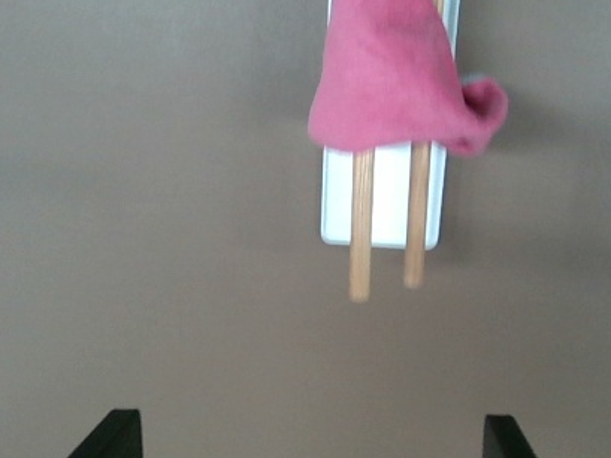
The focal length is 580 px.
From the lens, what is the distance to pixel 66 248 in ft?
1.88

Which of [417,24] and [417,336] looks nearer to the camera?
[417,24]

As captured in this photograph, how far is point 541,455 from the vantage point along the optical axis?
57.3 cm

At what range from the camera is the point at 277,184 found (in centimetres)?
52.8

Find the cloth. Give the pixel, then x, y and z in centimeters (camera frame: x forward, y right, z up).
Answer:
(390, 57), at (33.9, 5.1, 10.2)

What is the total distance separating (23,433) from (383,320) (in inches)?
16.18

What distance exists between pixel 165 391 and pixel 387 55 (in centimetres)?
42.6

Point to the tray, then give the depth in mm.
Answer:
(387, 182), 503 mm

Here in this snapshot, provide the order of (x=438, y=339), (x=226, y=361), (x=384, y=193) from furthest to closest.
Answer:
(x=226, y=361) > (x=438, y=339) > (x=384, y=193)

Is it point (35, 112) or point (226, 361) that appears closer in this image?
point (35, 112)

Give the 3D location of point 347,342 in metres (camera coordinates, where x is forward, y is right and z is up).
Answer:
(0.565, 0.042, -0.111)

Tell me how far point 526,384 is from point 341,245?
0.753 ft

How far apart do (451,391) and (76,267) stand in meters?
0.39

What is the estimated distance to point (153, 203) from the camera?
0.55 meters

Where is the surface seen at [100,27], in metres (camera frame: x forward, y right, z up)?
(0.507, -0.174, 0.173)

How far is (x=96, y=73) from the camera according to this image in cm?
52.0

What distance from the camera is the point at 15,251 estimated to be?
1.907 ft

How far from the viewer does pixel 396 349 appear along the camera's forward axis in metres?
0.56

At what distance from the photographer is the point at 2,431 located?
648 mm
